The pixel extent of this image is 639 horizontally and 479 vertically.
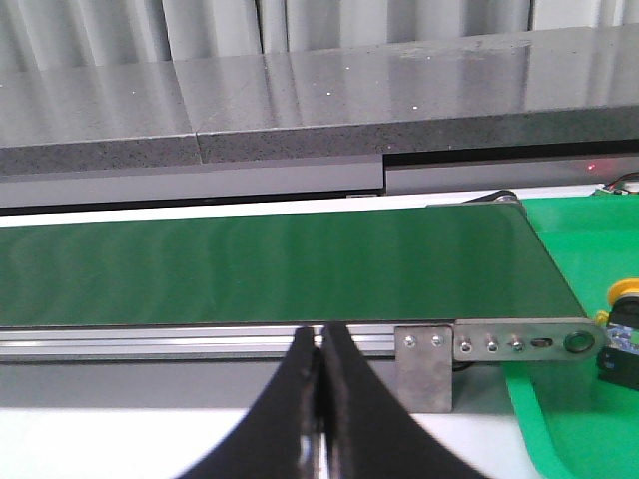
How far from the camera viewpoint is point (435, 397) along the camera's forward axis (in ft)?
1.025

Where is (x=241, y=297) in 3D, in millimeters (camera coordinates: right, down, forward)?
(-50, 47, 329)

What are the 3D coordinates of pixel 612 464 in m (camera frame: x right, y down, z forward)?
(0.164, 0.131, 0.274)

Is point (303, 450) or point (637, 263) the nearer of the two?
point (303, 450)

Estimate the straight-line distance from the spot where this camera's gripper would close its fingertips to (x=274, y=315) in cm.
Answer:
19.6

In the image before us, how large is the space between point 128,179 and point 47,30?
774 mm

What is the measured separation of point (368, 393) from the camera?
8.2 cm

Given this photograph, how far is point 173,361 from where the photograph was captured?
383 mm

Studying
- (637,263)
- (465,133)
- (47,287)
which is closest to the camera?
(47,287)

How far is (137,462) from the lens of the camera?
307mm

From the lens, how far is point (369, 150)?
57.8cm

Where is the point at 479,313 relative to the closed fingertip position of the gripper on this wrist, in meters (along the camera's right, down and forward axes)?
(0.093, 0.019, 0.174)

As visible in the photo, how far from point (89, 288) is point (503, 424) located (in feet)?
0.963

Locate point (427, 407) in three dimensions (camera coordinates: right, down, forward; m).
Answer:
(0.071, 0.115, 0.316)

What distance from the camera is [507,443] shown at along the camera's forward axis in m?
0.295

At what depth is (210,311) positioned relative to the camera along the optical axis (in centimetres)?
31.8

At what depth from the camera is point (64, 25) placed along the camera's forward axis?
46.45 inches

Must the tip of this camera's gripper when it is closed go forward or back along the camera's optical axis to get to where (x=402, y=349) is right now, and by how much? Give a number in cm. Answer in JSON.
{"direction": "forward", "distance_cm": 18.1}

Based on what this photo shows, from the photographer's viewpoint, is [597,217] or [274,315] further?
[597,217]

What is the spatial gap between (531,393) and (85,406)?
297 millimetres

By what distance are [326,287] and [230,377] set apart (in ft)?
0.345

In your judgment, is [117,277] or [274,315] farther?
[117,277]

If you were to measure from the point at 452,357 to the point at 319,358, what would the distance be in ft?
0.733

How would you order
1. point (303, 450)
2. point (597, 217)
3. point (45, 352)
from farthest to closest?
point (597, 217), point (45, 352), point (303, 450)

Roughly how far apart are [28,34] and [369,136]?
1.011 meters

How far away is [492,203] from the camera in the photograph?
41.5 centimetres

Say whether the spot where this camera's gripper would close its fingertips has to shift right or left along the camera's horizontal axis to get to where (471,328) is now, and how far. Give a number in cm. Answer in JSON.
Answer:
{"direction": "right", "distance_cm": 8.7}
